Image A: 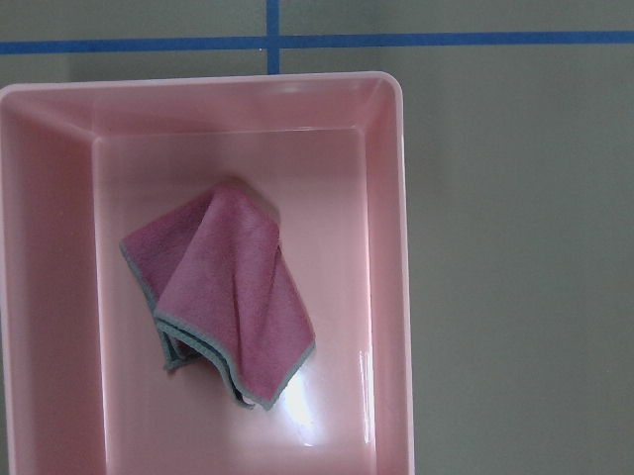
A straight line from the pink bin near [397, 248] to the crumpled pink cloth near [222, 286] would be 12.8 centimetres long.
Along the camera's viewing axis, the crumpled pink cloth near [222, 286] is 32.7 centimetres out.
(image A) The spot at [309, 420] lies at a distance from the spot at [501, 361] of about 16.6 centimetres.
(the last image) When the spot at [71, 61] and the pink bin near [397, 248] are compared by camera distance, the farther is the spot at [71, 61].
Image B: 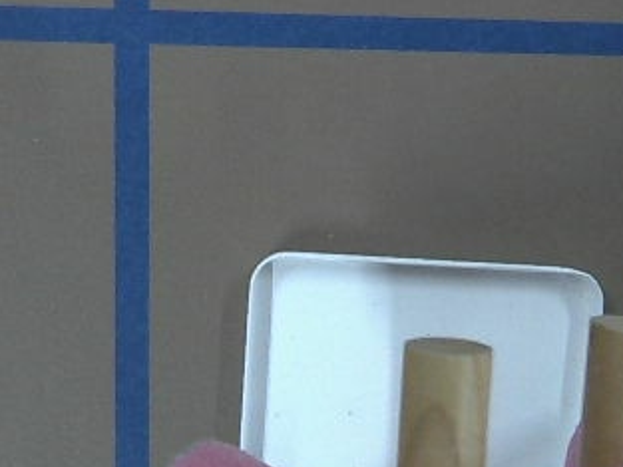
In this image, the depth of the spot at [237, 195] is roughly 27.9 centimetres.
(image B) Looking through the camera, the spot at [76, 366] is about 28.4 centimetres away.
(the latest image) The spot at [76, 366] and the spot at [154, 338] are 2.4 centimetres apart.
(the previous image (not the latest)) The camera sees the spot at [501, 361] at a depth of 38.0 centimetres.
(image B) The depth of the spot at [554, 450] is 29.0 centimetres.
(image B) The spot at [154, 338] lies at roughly 28.3 centimetres from the camera.
